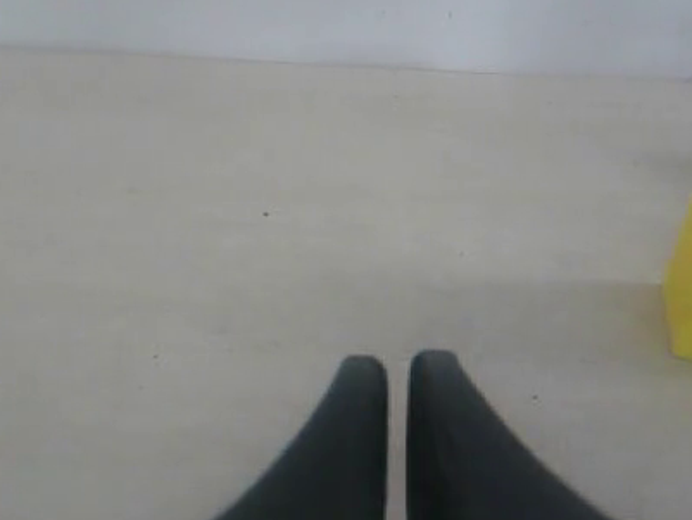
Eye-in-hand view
Estimate the camera's range to pixel <415, 120>. Report lengths in inches. Just the number.
Answer:
23.9
Please determine how far apart pixel <415, 120> and pixel <466, 197> are. Report lengths in inches. Just the number.
Answer:
4.2
How much distance separates the camera from pixel <470, 57> in inches? Just the number.
Answer:
27.3
How far away does pixel <16, 391> sit from the point where this was shot in inches? Just the number.
Answer:
14.3
Which has the lower depth value, pixel <216, 235> or pixel <88, 323>?
Answer:
pixel <88, 323>
Tell me the distance between the camera and pixel <295, 192>. Report lengths in inches. Just the number.
Answer:
20.1
Depth estimate for pixel <466, 197>, please. Report lengths in inches. Just the number.
Answer:
20.6
